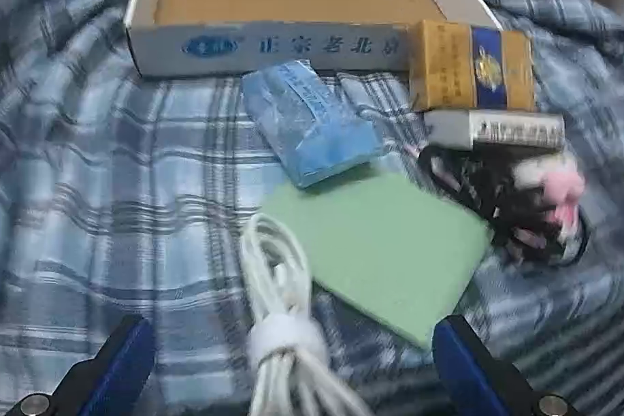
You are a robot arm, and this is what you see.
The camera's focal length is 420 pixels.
Question: which way does the blue tissue pack need to move to get to the cardboard box at column 463, row 68? left or right?
(A) right
(B) left
Answer: A

Question: So the gripper opens to 86 mm. Is the blue tissue pack narrow enough for it?
(A) Yes
(B) No
Answer: A

